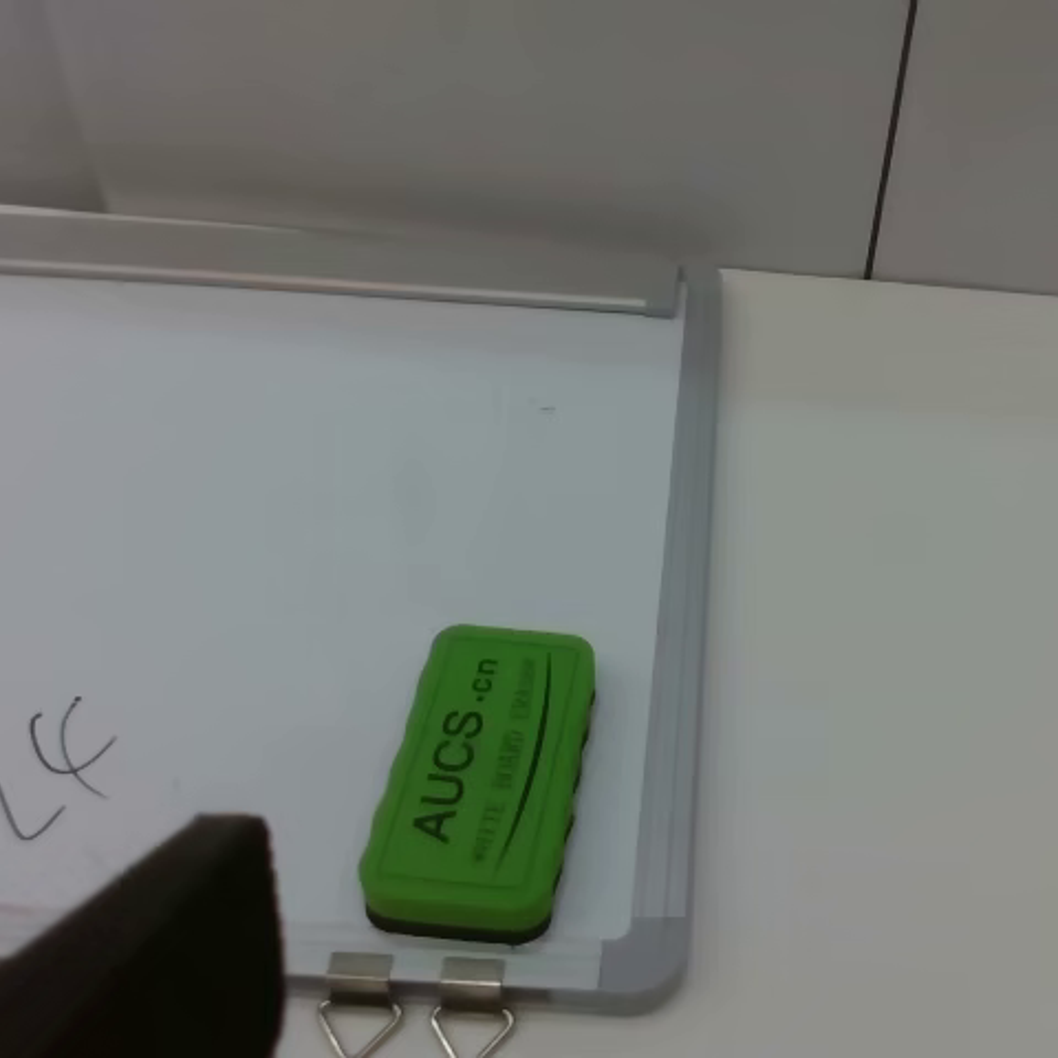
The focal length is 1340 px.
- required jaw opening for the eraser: 0.059 m
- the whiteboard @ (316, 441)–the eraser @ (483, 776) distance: 0.192 m
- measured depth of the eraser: 0.421 m
